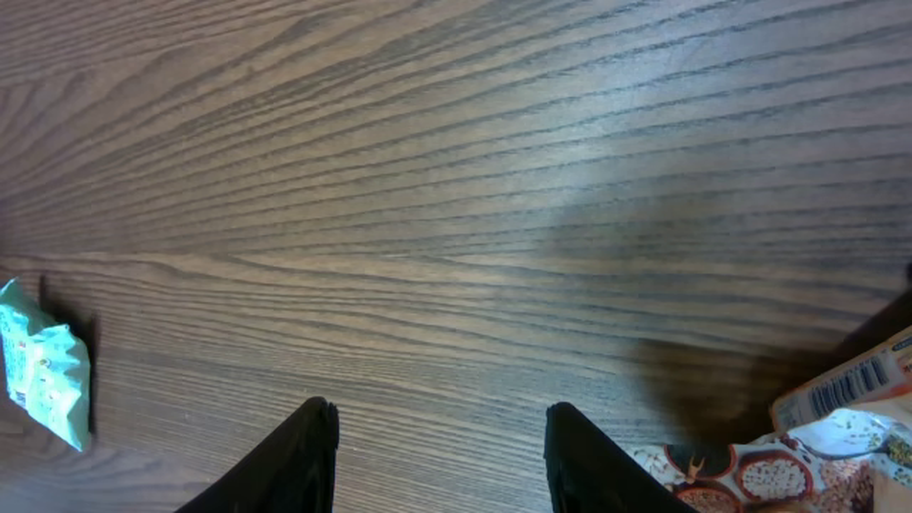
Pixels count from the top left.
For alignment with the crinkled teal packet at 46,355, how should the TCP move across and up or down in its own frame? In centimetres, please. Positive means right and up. (-28.5, -12.7)
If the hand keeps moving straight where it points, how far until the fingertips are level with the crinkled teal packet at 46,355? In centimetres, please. 18.8
